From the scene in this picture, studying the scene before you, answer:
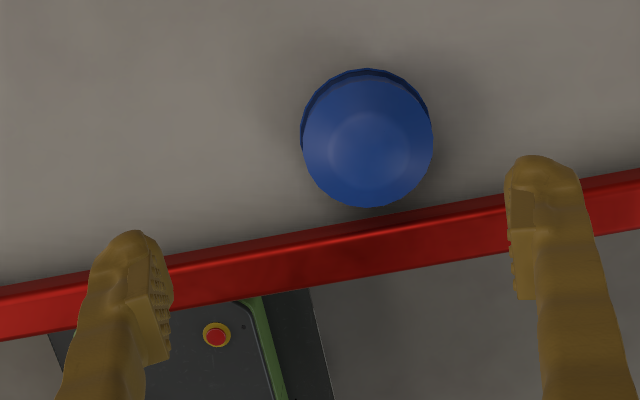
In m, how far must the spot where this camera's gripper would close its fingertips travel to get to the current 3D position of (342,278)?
0.181

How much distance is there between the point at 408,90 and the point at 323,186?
71mm

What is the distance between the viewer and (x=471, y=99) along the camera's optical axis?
33.8 centimetres

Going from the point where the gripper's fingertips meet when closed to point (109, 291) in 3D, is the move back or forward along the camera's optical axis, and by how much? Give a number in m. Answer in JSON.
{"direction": "back", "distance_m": 0.028}

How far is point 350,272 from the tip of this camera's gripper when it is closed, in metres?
0.179

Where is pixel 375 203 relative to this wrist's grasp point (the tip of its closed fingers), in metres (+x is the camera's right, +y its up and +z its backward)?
(0.027, 0.007, -0.157)

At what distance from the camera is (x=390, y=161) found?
12.20 inches

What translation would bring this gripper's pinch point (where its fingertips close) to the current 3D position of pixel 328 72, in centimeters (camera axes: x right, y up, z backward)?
(0.1, 8.0, -16.2)

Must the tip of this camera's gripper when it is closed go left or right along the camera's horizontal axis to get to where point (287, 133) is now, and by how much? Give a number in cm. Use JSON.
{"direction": "left", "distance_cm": 2.2}

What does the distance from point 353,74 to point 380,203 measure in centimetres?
7.2

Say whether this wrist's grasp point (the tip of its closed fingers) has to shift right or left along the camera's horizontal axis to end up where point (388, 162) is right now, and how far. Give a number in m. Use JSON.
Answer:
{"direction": "right", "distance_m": 0.032}

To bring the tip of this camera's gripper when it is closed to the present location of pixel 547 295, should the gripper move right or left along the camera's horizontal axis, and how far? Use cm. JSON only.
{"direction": "right", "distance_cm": 3.7}

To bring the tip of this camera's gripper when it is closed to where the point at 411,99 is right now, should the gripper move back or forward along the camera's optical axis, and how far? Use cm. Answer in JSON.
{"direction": "forward", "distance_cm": 13.9}

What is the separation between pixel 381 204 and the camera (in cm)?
33.2

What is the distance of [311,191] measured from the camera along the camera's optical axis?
359 millimetres

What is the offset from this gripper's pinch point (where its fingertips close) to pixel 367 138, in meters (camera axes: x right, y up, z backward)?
(0.021, 0.041, -0.133)

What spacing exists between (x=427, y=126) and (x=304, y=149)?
66 millimetres

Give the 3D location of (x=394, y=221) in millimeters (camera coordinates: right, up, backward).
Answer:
(43, -12, -345)

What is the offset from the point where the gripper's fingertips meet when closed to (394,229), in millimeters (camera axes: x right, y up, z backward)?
(38, -7, -167)

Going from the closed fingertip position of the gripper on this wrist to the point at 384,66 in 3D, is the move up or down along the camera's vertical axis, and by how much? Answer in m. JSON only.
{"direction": "up", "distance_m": 0.083}
